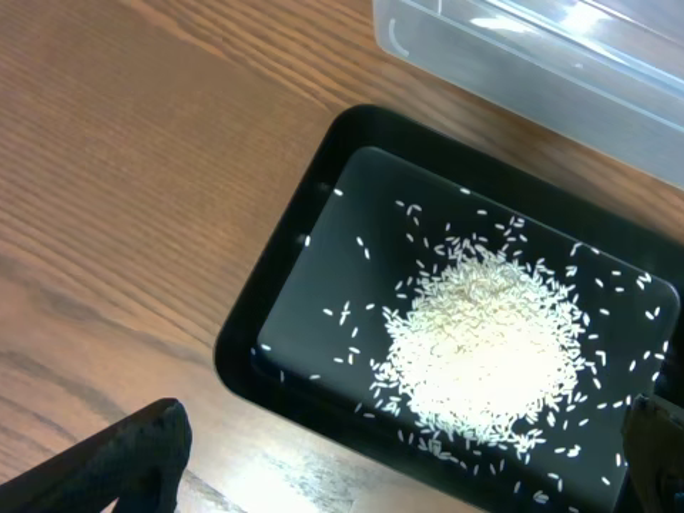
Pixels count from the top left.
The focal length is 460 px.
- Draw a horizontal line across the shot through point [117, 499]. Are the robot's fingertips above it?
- Yes.
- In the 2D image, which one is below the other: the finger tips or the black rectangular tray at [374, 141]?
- In the 2D image, the finger tips are below the black rectangular tray at [374, 141].
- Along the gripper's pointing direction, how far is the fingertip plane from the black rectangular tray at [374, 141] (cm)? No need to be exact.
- Along where the gripper points, the separation between its tips and the black rectangular tray is 24 centimeters.
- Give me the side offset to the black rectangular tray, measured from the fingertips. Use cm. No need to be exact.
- To be in line with the black rectangular tray, the fingertips should slide 2 centimeters to the left.
